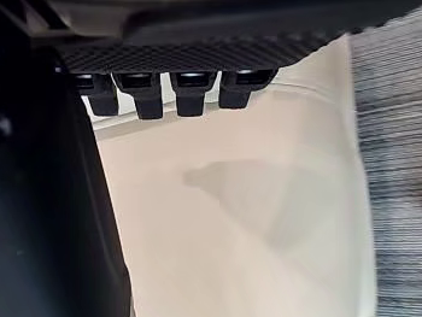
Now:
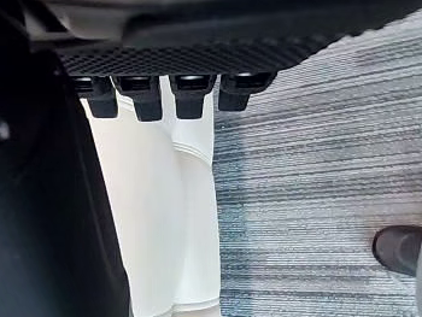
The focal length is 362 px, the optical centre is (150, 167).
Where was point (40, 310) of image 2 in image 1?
on the gripper
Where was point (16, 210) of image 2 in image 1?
on the gripper
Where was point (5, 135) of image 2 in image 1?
on the gripper
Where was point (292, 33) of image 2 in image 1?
on the gripper
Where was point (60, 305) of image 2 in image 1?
on the gripper
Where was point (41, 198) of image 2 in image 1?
on the gripper
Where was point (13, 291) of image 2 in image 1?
on the gripper
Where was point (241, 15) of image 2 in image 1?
on the gripper
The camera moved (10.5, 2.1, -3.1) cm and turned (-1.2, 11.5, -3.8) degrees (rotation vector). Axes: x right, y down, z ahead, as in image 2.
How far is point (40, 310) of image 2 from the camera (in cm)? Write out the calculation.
In image 1: it moves with the camera, so can't triangulate
Estimated depth ≈ 5.8 cm
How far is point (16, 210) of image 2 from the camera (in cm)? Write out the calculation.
In image 1: it moves with the camera, so can't triangulate
Estimated depth ≈ 5.1 cm
